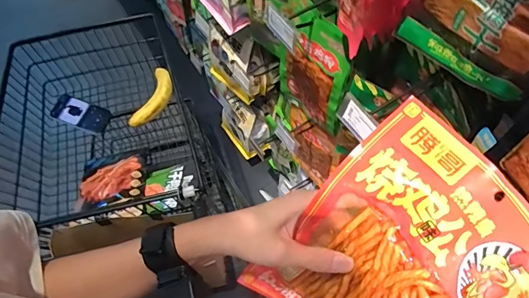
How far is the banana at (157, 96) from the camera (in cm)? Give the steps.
Endpoints: (166, 69), (135, 127)
Actual span ~ 17.7 cm
Span in the image = sqrt((166 - 135)**2 + (127 - 69)**2) = 66 px
Focal length ~ 390 px
Distance = focal length * actual span / span in the image = 390 * 17.7 / 66 = 104.6 cm
